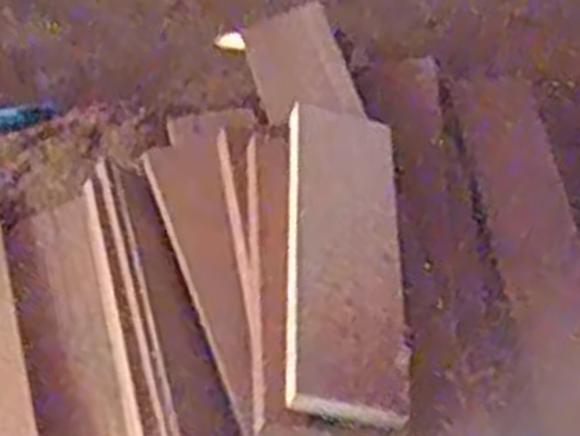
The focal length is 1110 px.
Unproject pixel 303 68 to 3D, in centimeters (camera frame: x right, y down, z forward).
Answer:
(1.8, -19.8, 147.2)

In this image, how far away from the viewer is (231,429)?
109.2 cm

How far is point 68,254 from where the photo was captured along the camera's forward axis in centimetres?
127.6

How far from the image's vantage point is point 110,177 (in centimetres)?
132.5

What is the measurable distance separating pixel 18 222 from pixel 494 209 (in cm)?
56.8

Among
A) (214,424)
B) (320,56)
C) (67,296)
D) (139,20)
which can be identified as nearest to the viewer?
(214,424)

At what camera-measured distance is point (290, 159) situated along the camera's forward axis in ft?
4.000

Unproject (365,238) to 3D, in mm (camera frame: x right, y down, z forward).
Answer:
(79, 22, 1164)

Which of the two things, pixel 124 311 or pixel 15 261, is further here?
pixel 15 261

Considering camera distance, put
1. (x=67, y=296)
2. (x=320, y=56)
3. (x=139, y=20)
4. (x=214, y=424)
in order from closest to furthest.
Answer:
(x=214, y=424) → (x=67, y=296) → (x=320, y=56) → (x=139, y=20)

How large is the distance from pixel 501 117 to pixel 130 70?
0.943 metres

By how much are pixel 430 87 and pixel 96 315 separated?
0.532 meters

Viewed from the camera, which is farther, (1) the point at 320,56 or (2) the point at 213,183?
(1) the point at 320,56

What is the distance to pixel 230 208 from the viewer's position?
1.229m

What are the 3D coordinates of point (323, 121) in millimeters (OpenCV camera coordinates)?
(38, -110, 1273)

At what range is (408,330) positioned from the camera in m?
1.094

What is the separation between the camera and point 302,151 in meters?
1.218

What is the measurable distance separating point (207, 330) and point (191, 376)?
61 millimetres

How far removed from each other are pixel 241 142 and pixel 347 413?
39.3 centimetres

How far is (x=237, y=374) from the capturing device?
1.122 meters

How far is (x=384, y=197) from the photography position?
48.09 inches

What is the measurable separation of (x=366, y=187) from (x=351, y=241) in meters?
0.095

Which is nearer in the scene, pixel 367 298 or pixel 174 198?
pixel 367 298
